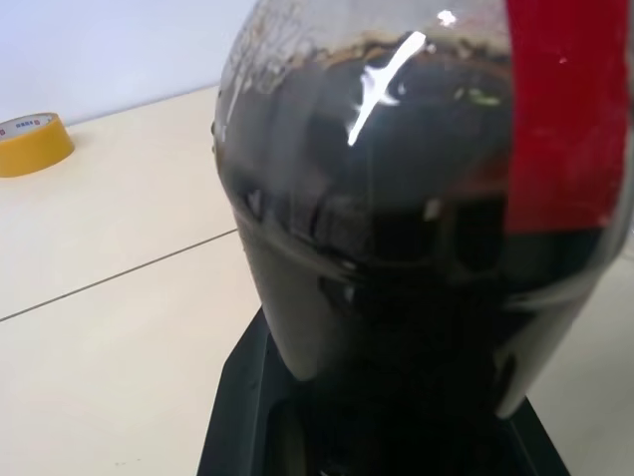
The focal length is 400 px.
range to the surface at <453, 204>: 3.2 in
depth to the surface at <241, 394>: 2.4 in
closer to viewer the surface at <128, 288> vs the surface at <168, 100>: the surface at <128, 288>
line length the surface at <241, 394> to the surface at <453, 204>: 2.2 in
